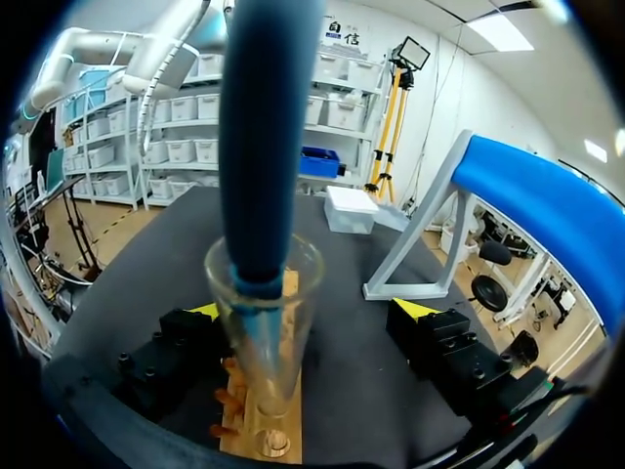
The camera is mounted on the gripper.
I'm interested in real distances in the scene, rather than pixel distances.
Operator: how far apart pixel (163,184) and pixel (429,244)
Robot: 2992 millimetres
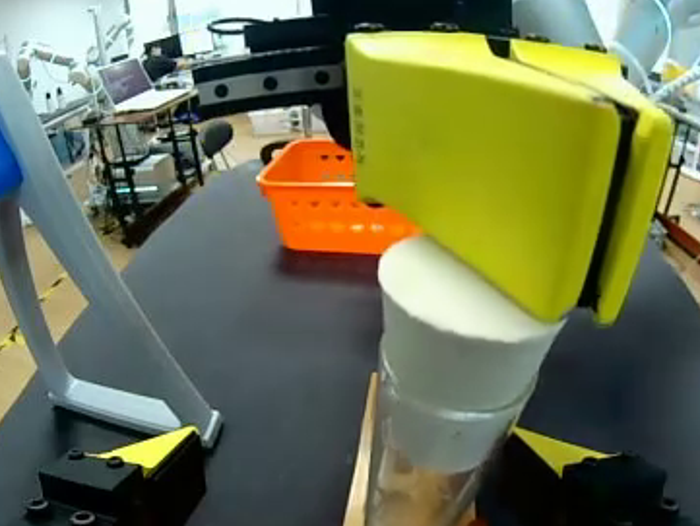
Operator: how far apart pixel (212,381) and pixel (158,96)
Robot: 1974 millimetres
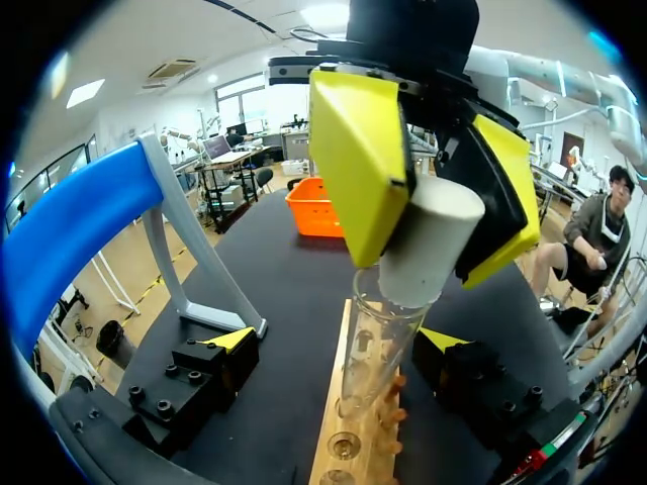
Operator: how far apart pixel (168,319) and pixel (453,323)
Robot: 455 millimetres
